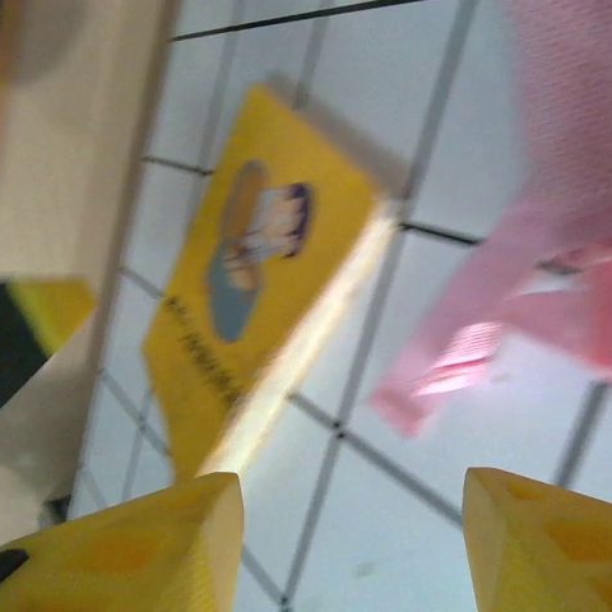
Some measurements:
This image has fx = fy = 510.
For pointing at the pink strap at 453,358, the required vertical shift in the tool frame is down.
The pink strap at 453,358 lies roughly 11.2 centimeters from the fingertips.
